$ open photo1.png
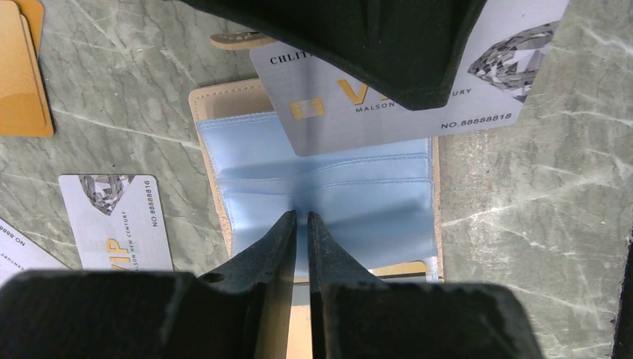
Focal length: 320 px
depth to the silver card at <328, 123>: 0.117m
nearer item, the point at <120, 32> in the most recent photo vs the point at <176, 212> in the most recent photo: The point at <120, 32> in the most recent photo
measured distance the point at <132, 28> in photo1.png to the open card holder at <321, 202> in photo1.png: 0.111m
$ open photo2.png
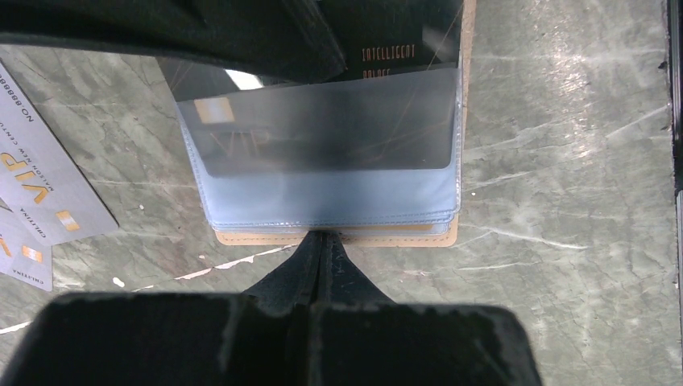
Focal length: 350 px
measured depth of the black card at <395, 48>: 0.104m
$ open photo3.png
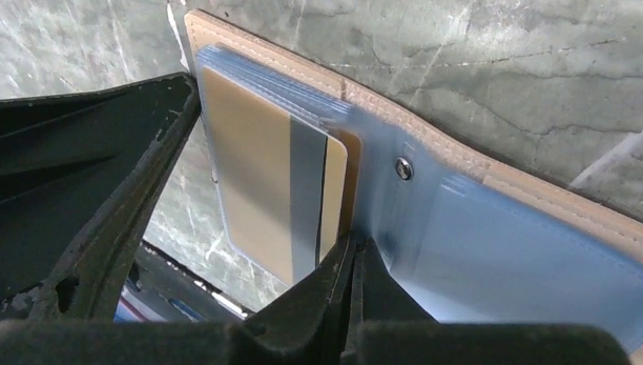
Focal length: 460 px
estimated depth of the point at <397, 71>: 0.107m
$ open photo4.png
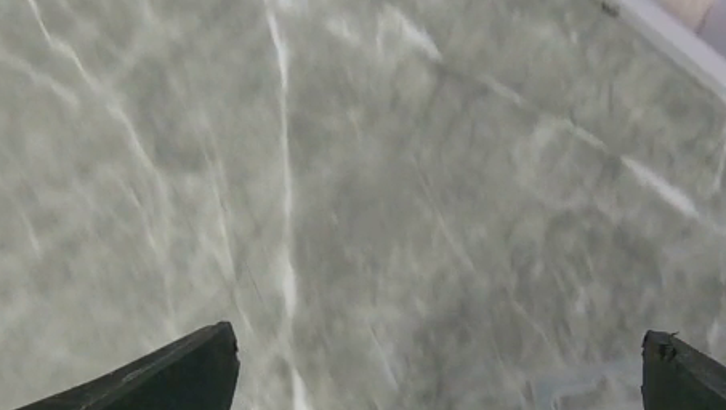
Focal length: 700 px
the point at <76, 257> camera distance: 0.262m
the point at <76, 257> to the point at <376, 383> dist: 0.118m
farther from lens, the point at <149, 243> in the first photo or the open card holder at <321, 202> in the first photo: The point at <149, 243> in the first photo
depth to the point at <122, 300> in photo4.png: 0.253m
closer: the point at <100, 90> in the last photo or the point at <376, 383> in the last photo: The point at <376, 383> in the last photo
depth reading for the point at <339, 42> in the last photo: 0.279m
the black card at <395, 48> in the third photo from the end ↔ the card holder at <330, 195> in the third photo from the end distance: 0.053m
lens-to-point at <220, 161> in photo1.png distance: 0.146m
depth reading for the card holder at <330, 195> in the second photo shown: 0.125m
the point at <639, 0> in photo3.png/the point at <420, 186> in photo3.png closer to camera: The point at <639, 0> in photo3.png
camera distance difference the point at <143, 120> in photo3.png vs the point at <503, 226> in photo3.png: 0.045m
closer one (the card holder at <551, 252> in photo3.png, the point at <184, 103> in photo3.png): The card holder at <551, 252> in photo3.png
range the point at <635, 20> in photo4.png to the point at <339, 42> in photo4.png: 0.116m
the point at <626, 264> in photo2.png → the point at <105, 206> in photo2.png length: 0.231m
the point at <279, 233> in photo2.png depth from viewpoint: 0.144m
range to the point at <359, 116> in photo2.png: 0.113m
